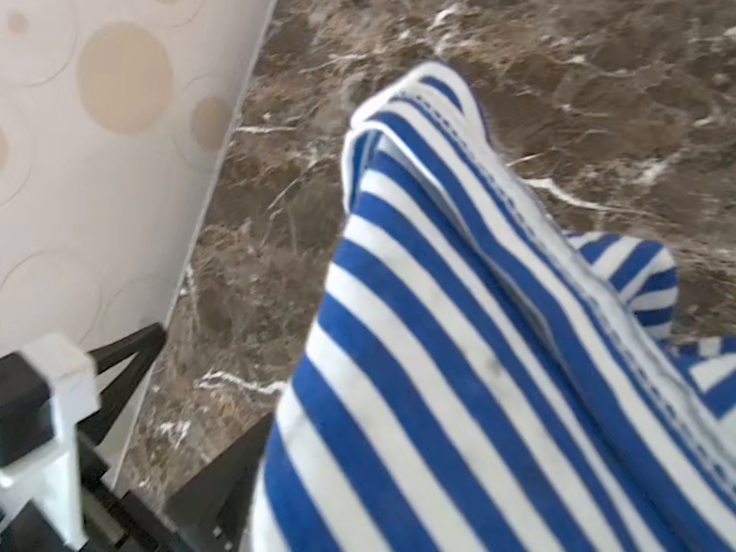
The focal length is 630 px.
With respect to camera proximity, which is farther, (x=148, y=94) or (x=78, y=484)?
(x=148, y=94)

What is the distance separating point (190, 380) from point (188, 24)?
0.34 m

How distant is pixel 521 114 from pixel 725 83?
0.12 meters

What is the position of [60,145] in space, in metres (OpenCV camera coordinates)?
(-0.292, -0.116, 0.577)

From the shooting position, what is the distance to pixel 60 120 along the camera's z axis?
572 mm

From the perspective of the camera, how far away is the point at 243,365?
566 mm

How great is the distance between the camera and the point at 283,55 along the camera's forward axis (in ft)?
2.04

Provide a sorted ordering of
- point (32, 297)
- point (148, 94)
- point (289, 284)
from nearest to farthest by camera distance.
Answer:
point (289, 284)
point (32, 297)
point (148, 94)

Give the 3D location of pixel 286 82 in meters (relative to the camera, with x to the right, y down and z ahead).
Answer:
(-0.081, -0.179, 0.608)

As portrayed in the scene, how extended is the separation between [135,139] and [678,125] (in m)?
0.49

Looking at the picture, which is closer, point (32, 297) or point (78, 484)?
point (78, 484)

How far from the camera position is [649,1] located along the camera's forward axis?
16.16 inches

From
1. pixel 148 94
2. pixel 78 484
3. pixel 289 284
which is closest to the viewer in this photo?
pixel 78 484

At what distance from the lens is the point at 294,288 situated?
0.55 metres

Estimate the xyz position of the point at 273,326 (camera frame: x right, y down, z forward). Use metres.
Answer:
(-0.083, 0.039, 0.554)

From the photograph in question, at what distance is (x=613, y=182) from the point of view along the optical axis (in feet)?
1.32

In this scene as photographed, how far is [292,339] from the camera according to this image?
1.766ft

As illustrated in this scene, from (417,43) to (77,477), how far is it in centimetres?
39.1

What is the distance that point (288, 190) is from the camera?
578mm

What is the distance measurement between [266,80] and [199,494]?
42.7cm

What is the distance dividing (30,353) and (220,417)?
12.26 inches

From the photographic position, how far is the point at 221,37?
2.238 feet

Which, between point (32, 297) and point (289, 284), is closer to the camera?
point (289, 284)
